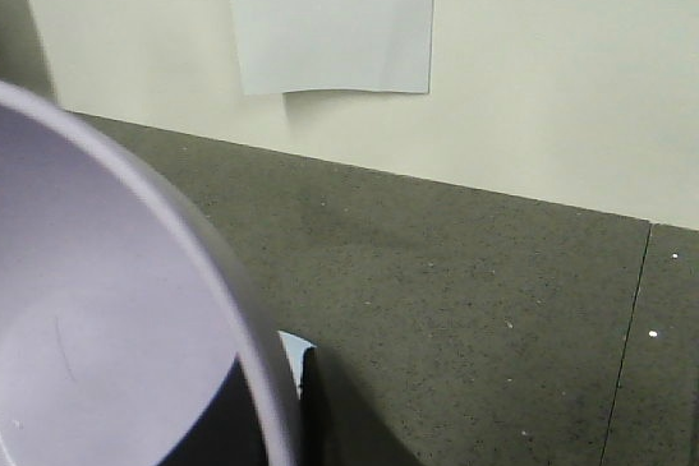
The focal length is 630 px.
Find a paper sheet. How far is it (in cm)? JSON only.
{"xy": [334, 19], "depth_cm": 66.1}
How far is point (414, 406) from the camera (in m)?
0.51
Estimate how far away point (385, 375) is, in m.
0.54
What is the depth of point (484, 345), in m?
0.55
